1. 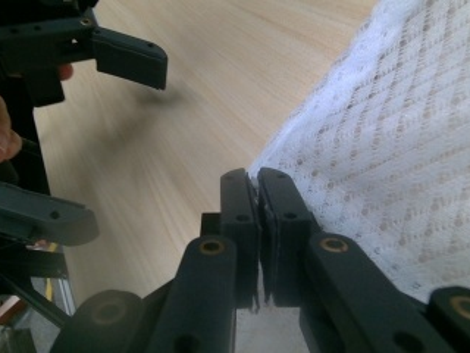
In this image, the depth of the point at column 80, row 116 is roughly 26.3 centimetres.
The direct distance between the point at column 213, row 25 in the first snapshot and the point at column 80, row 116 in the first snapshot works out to 14.5 centimetres.
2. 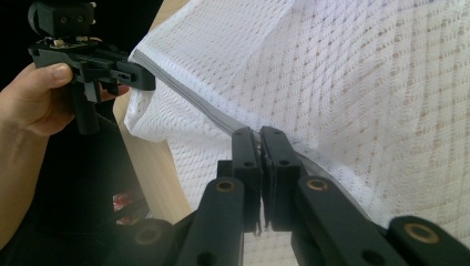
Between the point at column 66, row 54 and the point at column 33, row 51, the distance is 2.8 centimetres.
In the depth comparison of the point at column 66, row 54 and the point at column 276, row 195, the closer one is the point at column 276, row 195.
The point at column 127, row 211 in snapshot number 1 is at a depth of 18.9 centimetres.
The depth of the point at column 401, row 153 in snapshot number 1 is 10.8 centimetres.
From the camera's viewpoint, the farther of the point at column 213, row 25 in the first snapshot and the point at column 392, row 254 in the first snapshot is the point at column 213, row 25 in the first snapshot.
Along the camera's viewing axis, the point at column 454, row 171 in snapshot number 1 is 9.8 centimetres out.
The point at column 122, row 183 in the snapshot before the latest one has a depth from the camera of 20.0 centimetres.
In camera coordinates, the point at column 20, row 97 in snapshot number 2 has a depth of 18.5 centimetres.
